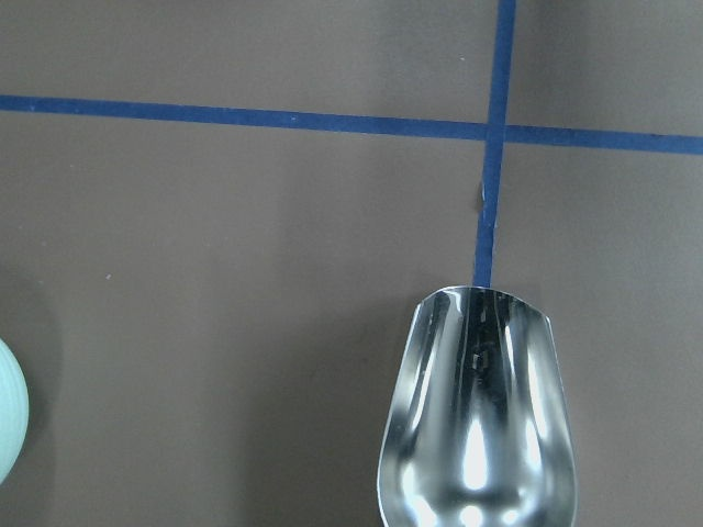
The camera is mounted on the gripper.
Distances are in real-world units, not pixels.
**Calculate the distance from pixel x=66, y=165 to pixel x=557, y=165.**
29.7 cm

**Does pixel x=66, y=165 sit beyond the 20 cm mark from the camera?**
yes

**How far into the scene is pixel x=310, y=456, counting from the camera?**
29.7 cm

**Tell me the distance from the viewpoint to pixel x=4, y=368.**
29.1 cm

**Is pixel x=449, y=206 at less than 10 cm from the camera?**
no

